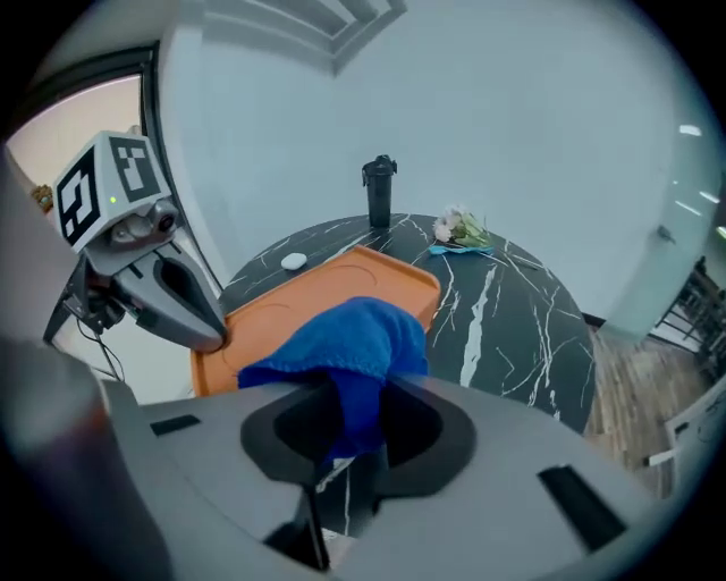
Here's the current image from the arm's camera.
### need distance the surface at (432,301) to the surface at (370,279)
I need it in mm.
73 mm.

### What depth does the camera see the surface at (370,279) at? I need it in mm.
196 mm.

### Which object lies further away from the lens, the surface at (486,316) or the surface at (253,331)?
The surface at (486,316).

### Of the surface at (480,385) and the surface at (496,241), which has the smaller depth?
The surface at (480,385).

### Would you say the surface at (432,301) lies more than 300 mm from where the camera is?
No.

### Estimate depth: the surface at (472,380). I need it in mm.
160 mm.

